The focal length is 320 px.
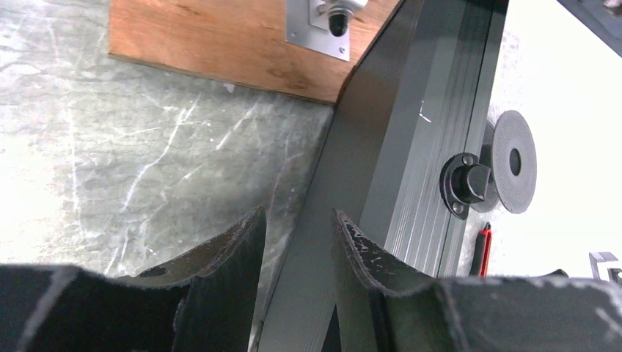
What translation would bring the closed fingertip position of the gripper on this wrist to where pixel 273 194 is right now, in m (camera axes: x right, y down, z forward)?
(-0.035, 0.002, 0.215)

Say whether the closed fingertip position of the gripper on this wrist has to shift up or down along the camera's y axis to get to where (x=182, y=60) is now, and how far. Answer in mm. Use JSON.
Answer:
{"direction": "up", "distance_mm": 129}

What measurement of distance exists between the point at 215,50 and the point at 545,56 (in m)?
0.840

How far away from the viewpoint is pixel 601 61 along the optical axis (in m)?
0.854

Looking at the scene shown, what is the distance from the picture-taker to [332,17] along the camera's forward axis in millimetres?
359

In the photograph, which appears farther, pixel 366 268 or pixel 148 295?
pixel 366 268

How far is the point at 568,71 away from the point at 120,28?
0.951 m

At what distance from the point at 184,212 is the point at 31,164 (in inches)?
4.77

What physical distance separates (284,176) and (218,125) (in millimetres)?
95

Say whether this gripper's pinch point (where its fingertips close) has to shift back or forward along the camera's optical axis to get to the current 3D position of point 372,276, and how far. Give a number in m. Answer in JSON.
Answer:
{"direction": "back", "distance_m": 0.077}

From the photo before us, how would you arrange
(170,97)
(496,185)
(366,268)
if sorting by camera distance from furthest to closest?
(496,185), (170,97), (366,268)

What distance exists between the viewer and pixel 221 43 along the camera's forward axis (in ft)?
1.057

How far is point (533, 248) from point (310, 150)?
716mm

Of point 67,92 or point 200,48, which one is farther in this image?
point 200,48

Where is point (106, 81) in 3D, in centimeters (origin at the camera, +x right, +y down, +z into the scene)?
(-17.7, -8.4, 27.2)

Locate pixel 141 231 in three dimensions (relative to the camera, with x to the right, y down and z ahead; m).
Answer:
(-0.152, 0.048, 0.283)

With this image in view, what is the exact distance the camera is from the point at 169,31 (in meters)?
0.294

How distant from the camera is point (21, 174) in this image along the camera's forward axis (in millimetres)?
238

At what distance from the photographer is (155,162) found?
0.293 metres

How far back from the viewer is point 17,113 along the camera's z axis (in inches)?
9.36

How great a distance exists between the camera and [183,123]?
30.8 cm

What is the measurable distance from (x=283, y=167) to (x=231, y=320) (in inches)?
11.48

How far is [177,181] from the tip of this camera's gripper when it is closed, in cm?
19.7

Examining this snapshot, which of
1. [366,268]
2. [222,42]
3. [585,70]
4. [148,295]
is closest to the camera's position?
[148,295]

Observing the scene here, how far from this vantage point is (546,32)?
2.488ft

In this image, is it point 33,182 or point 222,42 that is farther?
point 222,42

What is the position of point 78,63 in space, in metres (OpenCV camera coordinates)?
(-0.194, -0.095, 0.261)
